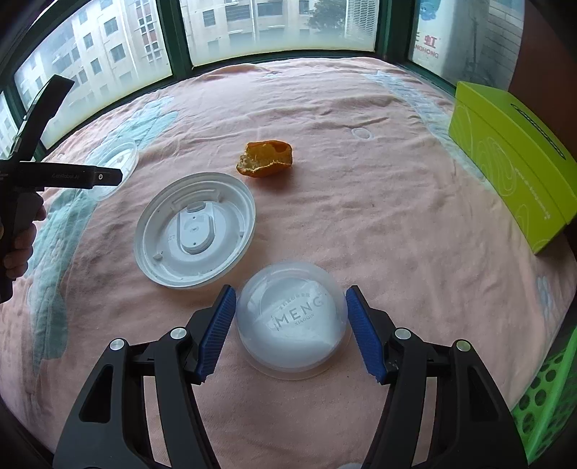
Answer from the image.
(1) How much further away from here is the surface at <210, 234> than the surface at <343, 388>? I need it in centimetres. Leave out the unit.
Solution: 6
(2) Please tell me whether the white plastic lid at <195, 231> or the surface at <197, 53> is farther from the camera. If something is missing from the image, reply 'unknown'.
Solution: surface at <197, 53>
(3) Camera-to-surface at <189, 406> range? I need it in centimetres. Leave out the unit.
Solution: 4
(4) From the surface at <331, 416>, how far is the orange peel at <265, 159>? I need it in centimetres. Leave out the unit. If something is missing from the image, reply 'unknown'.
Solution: 19
